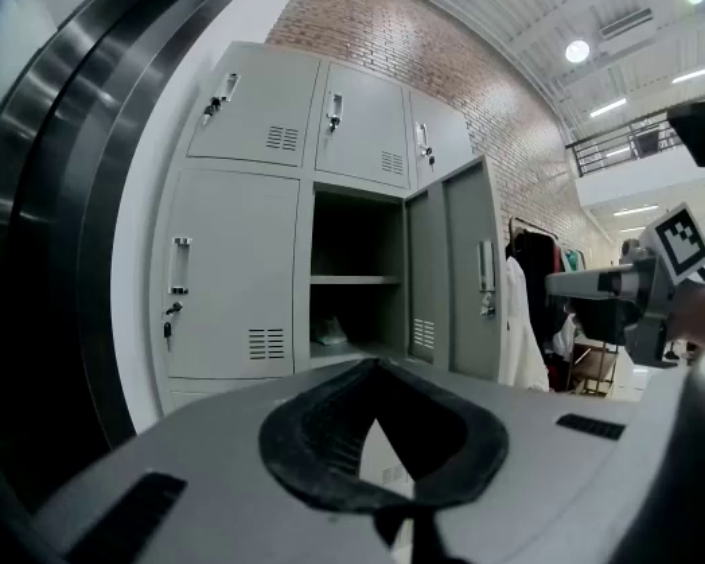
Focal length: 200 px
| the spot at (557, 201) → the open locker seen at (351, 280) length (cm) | 337.2 |
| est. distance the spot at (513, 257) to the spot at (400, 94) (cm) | 104.9 |
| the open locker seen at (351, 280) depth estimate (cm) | 44.4 |
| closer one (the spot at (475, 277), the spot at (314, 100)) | spot at (475, 277) |
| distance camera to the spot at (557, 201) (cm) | 188.3 |
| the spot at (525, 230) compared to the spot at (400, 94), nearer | spot at (400, 94) |
